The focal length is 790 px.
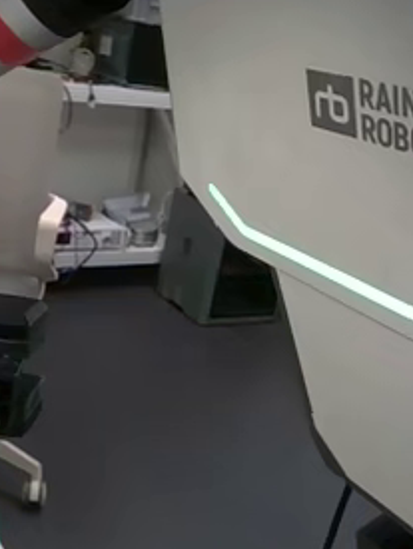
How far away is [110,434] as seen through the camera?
8.330 ft

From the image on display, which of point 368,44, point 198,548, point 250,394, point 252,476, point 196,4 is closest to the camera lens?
point 368,44

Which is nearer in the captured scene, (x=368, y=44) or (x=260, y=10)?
(x=368, y=44)

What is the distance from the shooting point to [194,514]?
2.218 meters

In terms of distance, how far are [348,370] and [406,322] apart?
5.5cm

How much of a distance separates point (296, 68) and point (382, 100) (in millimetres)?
31

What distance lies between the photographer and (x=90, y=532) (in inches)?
80.61

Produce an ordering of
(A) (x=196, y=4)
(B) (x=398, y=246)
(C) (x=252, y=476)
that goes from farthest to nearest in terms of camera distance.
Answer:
1. (C) (x=252, y=476)
2. (A) (x=196, y=4)
3. (B) (x=398, y=246)

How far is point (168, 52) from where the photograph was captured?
0.875ft

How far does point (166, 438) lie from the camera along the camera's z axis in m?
2.577

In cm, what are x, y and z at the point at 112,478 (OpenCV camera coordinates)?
(-27.9, 60.6, 230.5)

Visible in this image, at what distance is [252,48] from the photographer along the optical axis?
0.754ft

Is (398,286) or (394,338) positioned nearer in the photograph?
(398,286)

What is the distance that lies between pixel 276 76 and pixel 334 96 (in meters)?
0.023

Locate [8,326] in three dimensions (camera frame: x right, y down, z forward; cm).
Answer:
(-4.6, 1.2, 17.8)

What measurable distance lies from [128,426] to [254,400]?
0.563 meters

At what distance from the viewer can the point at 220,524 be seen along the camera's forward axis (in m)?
2.202

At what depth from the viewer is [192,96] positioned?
0.872ft

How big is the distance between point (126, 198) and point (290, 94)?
150.26 inches

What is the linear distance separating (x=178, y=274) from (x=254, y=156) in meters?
3.484

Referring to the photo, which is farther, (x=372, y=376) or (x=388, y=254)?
(x=372, y=376)

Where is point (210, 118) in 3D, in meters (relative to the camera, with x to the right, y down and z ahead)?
(0.001, -0.052, 0.262)

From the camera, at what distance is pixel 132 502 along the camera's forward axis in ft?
7.245
